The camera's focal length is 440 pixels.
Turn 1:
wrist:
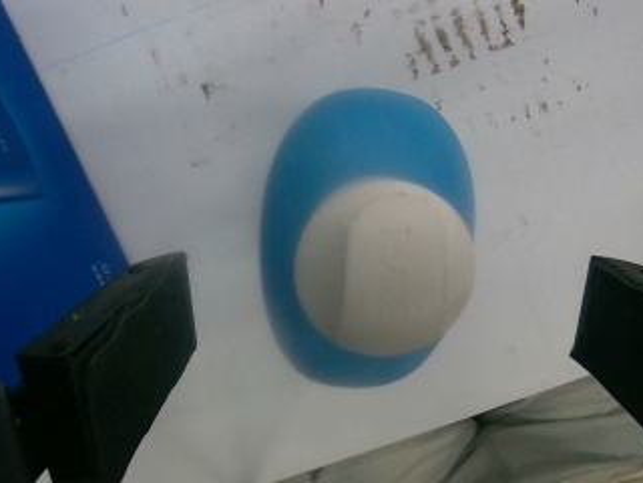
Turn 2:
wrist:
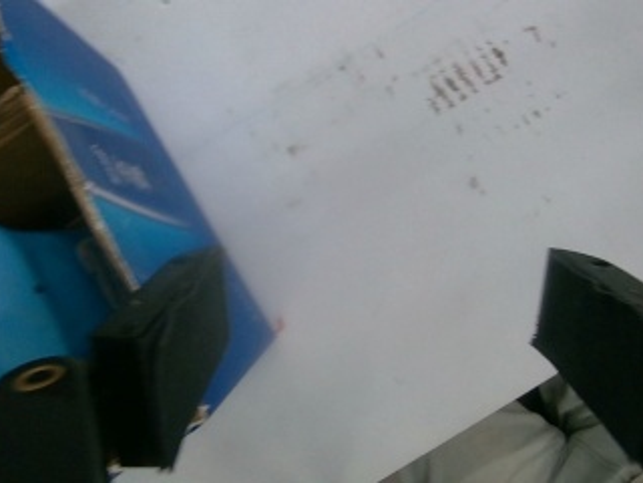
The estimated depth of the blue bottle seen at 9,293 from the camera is 0.178m.
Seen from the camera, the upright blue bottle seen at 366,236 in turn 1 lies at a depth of 0.067m.
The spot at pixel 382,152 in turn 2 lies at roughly 0.340m from the camera.
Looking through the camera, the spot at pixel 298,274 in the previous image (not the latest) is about 0.079m away.
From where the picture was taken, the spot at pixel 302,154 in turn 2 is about 0.342m away.
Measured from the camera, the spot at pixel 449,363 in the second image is 0.335m away.
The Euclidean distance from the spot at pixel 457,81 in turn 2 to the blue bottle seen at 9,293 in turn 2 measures 0.318m.
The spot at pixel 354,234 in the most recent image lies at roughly 0.340m from the camera.
